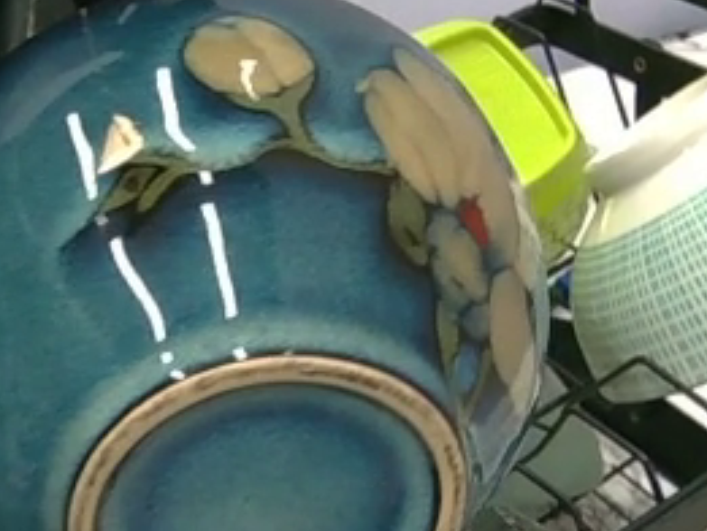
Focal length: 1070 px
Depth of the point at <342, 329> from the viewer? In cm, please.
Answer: 14.4 cm
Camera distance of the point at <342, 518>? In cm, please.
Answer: 15.4 cm
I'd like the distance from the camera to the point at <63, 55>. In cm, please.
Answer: 16.2 cm
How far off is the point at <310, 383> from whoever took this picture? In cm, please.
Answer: 14.2 cm
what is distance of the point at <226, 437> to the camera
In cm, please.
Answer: 14.3 cm
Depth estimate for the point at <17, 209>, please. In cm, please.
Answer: 14.7 cm
